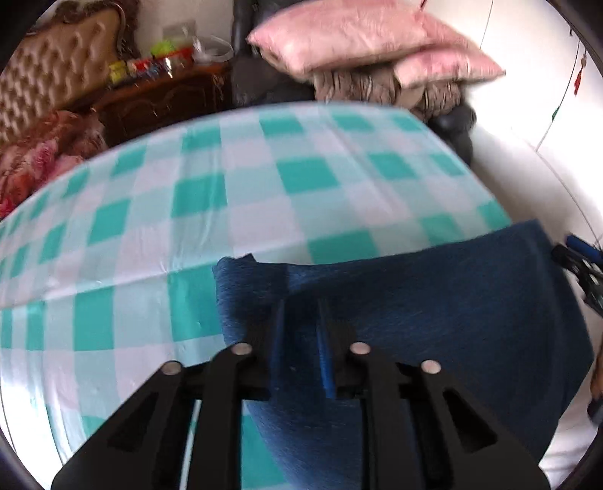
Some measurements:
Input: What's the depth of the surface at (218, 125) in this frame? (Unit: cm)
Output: approximately 28.4 cm
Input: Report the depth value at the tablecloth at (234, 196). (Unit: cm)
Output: approximately 20.6 cm
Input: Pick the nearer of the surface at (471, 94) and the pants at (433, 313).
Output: the pants at (433, 313)
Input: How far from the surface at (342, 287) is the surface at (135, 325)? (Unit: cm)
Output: approximately 14.9 cm
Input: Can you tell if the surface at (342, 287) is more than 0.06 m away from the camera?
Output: yes
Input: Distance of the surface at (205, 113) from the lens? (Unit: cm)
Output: approximately 75.2 cm
